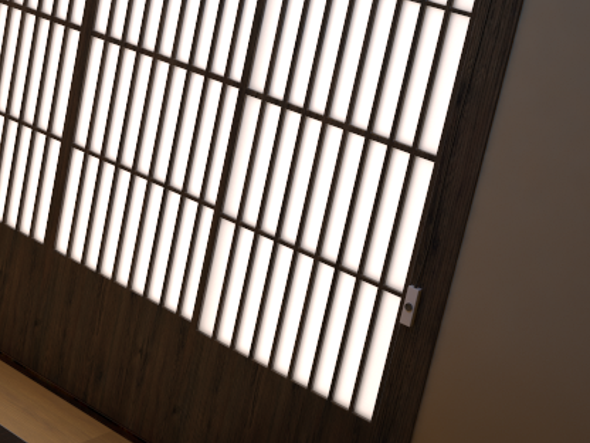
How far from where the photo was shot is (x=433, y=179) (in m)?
3.31

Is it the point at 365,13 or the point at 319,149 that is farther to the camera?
the point at 365,13

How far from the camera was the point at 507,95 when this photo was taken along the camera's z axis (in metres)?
3.15

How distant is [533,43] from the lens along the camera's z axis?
3091 millimetres

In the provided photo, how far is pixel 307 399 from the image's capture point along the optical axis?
3630 millimetres

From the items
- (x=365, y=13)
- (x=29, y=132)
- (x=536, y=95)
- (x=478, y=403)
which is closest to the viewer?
(x=536, y=95)

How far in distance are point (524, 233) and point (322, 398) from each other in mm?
787

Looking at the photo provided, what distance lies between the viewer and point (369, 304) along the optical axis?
5243 millimetres

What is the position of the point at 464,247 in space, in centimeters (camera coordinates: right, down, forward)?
(42, 6, 327)

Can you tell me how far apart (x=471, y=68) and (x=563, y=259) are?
1.66 feet

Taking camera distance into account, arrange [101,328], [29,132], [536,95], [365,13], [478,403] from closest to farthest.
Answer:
1. [536,95]
2. [478,403]
3. [101,328]
4. [365,13]
5. [29,132]

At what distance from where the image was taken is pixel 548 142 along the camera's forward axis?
3109 millimetres

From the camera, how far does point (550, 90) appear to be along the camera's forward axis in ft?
10.1

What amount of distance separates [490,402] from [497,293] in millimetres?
279

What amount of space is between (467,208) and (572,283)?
0.31 meters

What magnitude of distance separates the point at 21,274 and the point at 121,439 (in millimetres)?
685

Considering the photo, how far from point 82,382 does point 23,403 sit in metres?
0.22

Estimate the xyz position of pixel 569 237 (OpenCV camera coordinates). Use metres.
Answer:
(0.64, 0.03, 3.12)

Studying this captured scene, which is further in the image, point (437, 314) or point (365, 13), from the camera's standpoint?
point (365, 13)

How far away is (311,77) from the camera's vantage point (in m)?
3.47

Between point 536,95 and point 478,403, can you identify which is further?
point 478,403

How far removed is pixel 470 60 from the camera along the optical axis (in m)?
3.18

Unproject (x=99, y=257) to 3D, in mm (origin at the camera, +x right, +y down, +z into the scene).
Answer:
(-630, 119, 4059)
